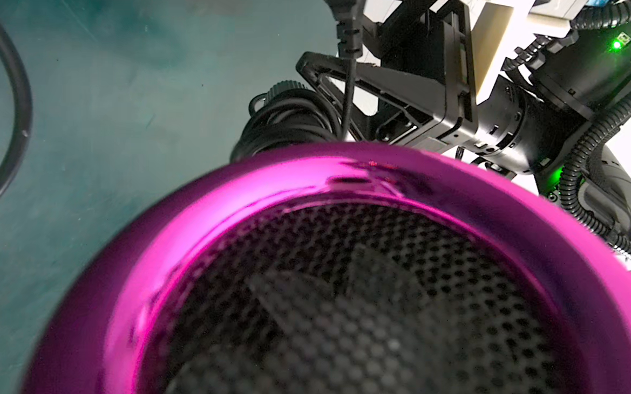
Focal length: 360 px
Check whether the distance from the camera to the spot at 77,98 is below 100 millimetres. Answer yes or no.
no
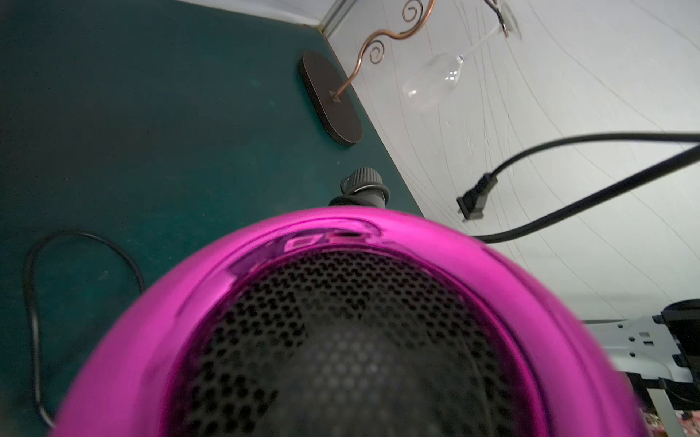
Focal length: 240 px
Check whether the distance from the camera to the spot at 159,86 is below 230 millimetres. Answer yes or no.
no
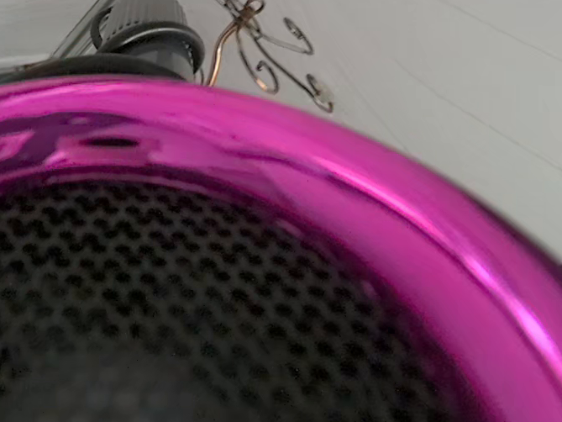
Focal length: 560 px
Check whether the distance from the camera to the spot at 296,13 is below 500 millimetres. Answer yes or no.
no
